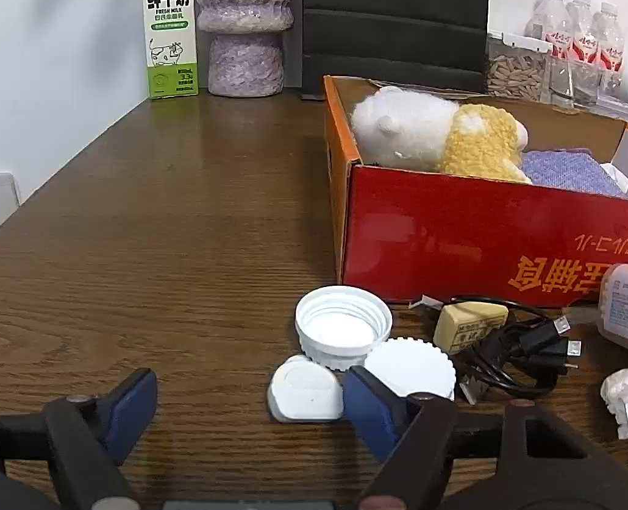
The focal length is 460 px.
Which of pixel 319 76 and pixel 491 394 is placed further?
pixel 319 76

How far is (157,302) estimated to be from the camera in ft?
0.71

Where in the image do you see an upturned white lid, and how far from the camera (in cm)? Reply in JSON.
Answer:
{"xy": [343, 322], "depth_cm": 18.8}

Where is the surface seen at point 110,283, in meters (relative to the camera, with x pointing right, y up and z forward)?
(-0.110, -0.015, 0.228)

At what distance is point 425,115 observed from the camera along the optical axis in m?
0.28

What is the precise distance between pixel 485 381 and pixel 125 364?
150mm

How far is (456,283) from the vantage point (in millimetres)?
215

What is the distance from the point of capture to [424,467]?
73 mm

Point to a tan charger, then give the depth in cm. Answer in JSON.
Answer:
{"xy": [467, 325], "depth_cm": 18.7}

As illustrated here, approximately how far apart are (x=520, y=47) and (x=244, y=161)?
0.46 m

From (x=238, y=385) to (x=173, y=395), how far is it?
0.088ft

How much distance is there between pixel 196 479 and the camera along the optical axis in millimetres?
138

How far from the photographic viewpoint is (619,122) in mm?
388

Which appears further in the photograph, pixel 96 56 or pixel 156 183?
pixel 96 56

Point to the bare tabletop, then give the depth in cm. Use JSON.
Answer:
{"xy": [145, 246], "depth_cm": 26.3}

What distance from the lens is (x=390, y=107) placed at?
0.29 m

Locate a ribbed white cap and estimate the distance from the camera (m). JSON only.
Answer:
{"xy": [412, 365], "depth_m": 0.169}

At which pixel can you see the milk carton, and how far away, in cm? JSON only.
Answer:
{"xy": [168, 30], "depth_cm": 55.6}

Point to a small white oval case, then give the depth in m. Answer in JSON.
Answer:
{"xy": [306, 393], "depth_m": 0.158}

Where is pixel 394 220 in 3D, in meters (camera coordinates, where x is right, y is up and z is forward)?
(0.035, 0.015, 0.195)

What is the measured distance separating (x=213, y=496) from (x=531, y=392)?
13.0 centimetres

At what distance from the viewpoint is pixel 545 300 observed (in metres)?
0.22

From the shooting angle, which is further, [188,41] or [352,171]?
[188,41]
